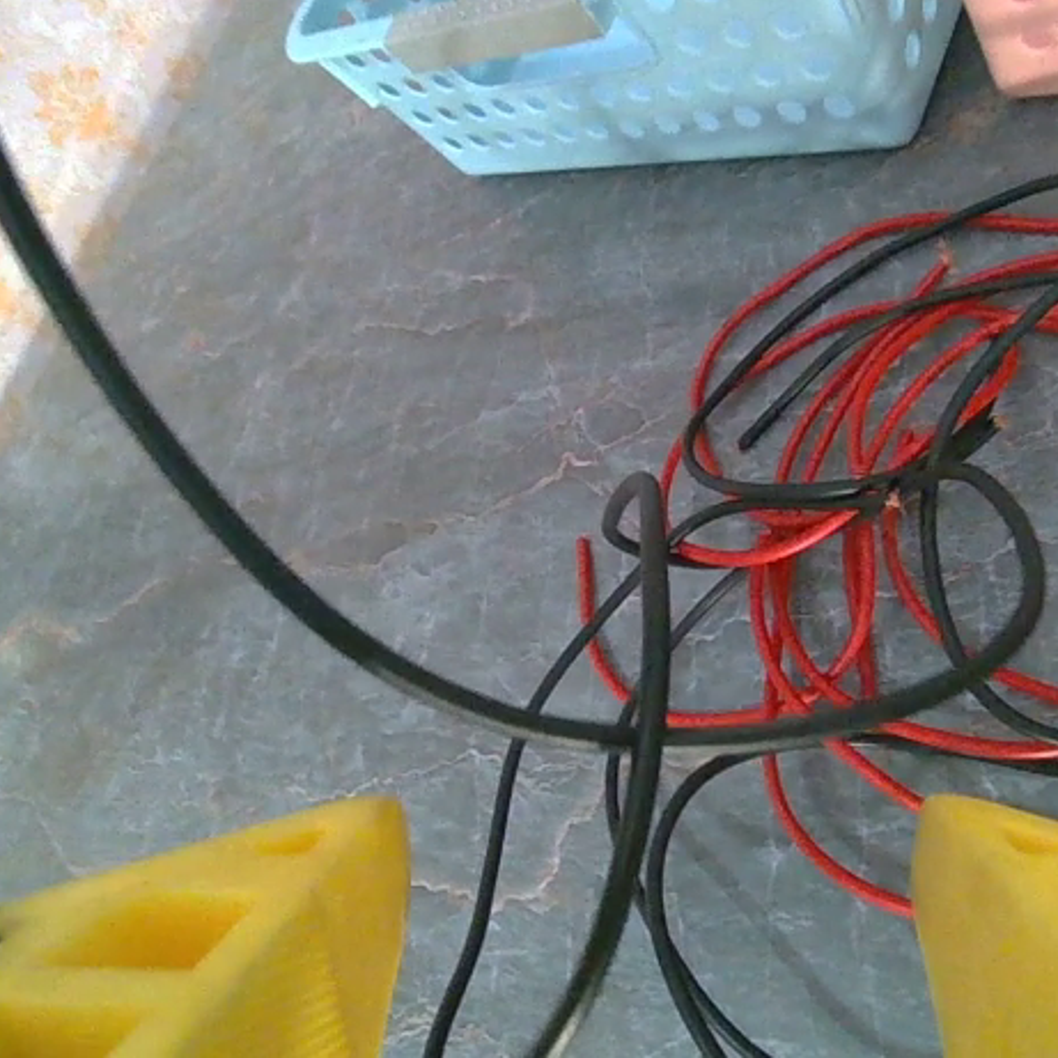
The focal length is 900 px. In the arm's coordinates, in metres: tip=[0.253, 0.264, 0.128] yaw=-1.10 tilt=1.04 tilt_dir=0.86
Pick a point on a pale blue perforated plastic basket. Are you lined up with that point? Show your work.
Pale blue perforated plastic basket: at (462, 60)
Going straight down, the gripper lands at: (965, 888)
Offset right in the image ≈ -0.087 m
Offset up in the image ≈ 0.217 m
Image right, in the arm's axes = (cos(yaw), sin(yaw)) = (cos(-1.10), sin(-1.10)) = (0.454, -0.891)
Image up, in the arm's axes = (-sin(yaw), cos(yaw)) = (0.891, 0.454)
Move = offset right × image right + offset up × image up = -0.087 × (0.454, -0.891) + 0.217 × (0.891, 0.454) = (0.154, 0.176) m
New position = tip + move = (0.253, 0.264) + (0.154, 0.176) = (0.407, 0.440) m
Length of the move = √(0.154² + 0.176²) = 0.234 m
Lined up (within 0.02 m)? 0.234 ≥ 0.02, so no
